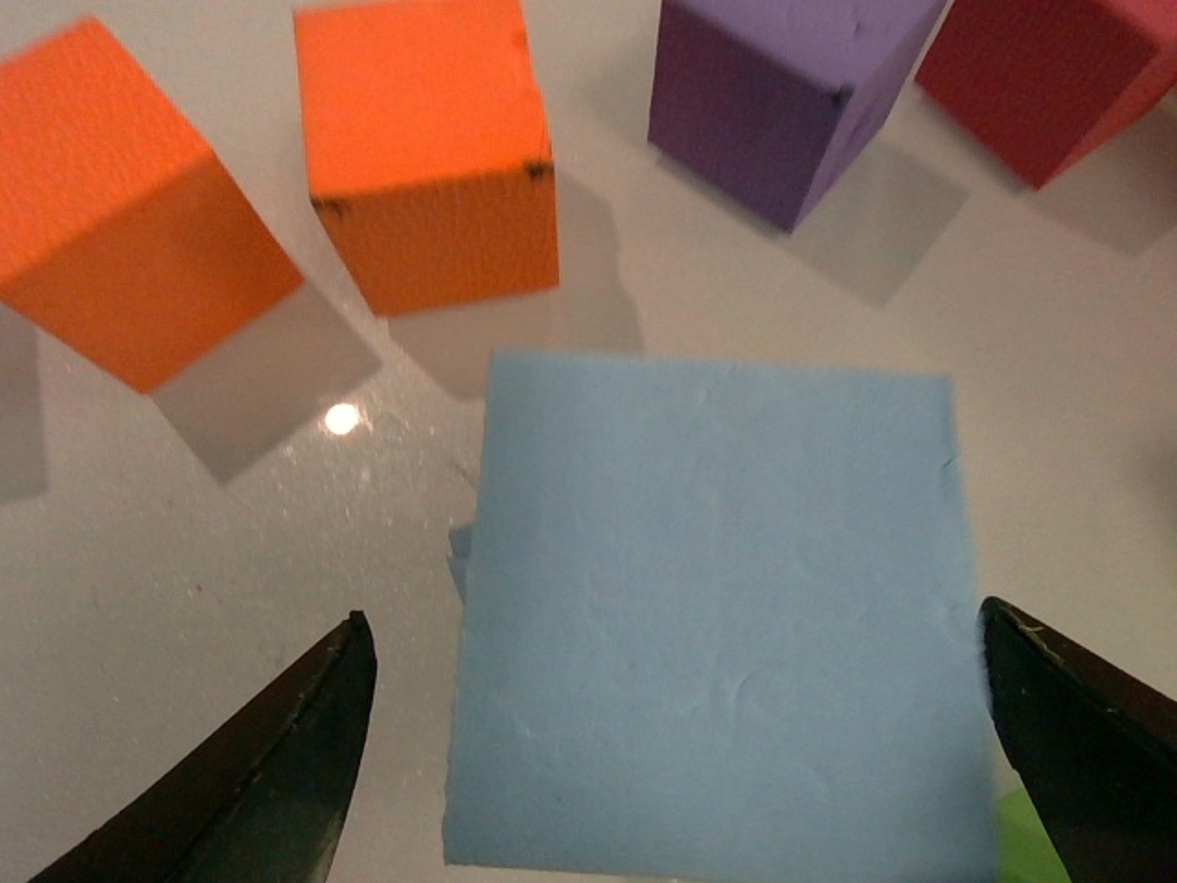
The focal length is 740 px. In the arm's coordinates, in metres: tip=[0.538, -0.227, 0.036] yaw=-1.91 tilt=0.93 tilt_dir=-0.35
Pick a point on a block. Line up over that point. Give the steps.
Block: at (137, 256)
Where the gripper would land: (652, 607)
Offset right in the image ≈ -0.117 m
Offset up in the image ≈ 0.092 m
Image right, in the arm's axes = (cos(yaw), sin(yaw)) = (cos(-1.91), sin(-1.91)) = (-0.333, -0.943)
Image up, in the arm's axes = (-sin(yaw), cos(yaw)) = (0.943, -0.333)
Move = offset right · image right + offset up · image up = -0.117 · (-0.333, -0.943) + 0.092 · (0.943, -0.333) = (0.126, 0.080) m
Target = tip + move = (0.538, -0.227) + (0.126, 0.080) = (0.664, -0.147) m
Length of the move = √(0.126² + 0.080²) = 0.149 m
Lined up to begin with (within 0.02 m)? 0.149 ≥ 0.02, so no
